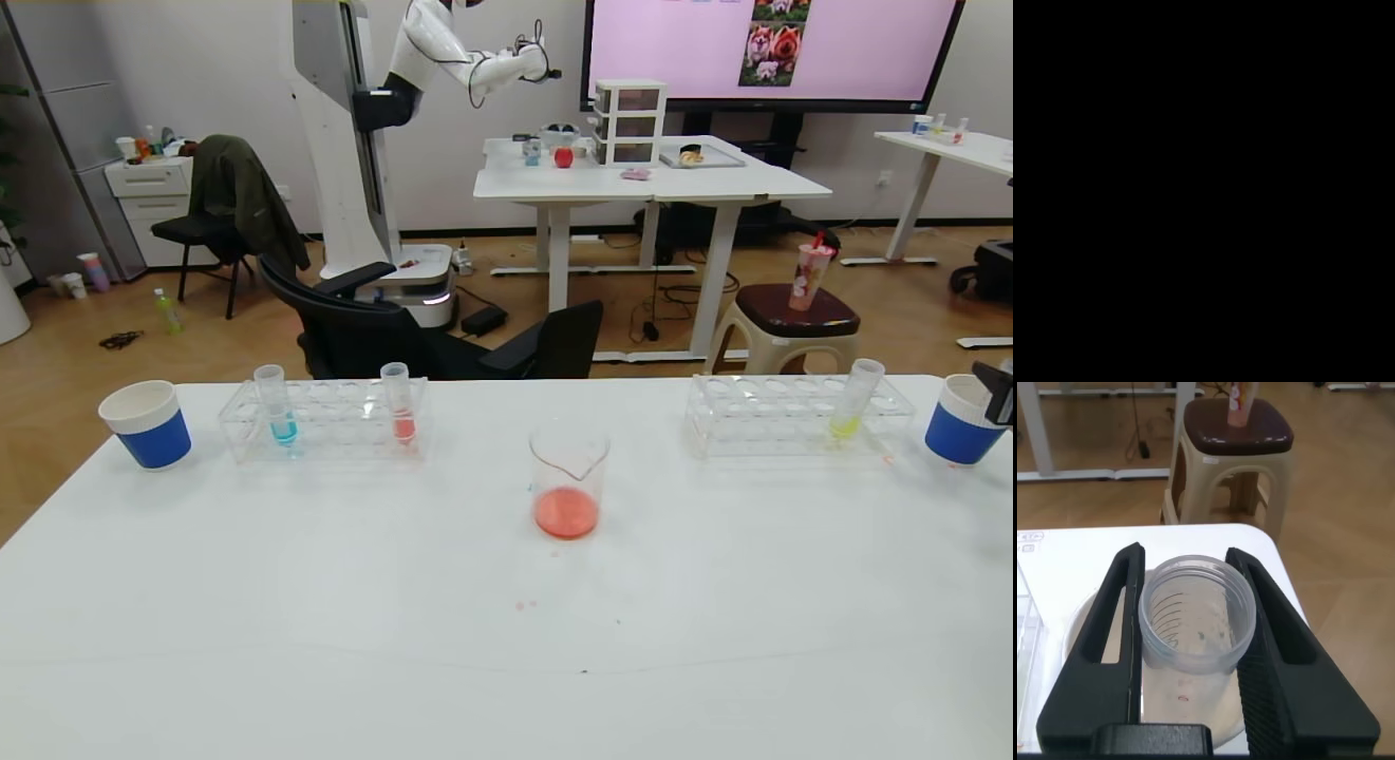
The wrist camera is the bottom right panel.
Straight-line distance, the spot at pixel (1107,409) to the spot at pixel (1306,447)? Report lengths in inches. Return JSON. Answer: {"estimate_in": 45.5}
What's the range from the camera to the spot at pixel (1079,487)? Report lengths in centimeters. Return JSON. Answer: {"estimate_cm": 148.2}
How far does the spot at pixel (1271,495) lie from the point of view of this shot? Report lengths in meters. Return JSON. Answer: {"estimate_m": 1.087}
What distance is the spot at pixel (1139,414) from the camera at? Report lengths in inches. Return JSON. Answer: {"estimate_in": 78.6}
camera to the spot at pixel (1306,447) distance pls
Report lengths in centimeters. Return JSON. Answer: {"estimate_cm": 189.1}
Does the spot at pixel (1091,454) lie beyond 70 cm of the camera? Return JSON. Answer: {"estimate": true}
